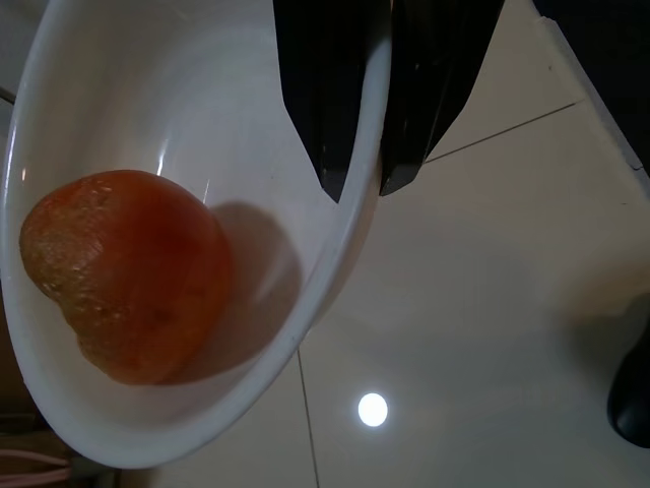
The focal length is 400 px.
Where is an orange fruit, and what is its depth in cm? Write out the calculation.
Pixel: (123, 276)
Opposite edges: (76, 181), (196, 354)
Size in pixels = sqrt((196 - 76)^2 + (354 - 181)^2) = 211 px
Real size: about 6.3 cm
Distance = focal length * real size / size in pixels = 400 * 6.3 / 211 = 11.9 cm
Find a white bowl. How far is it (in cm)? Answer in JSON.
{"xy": [123, 408], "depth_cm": 11.9}
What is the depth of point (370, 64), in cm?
6.4
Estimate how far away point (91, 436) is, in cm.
10.8
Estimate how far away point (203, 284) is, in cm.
12.2
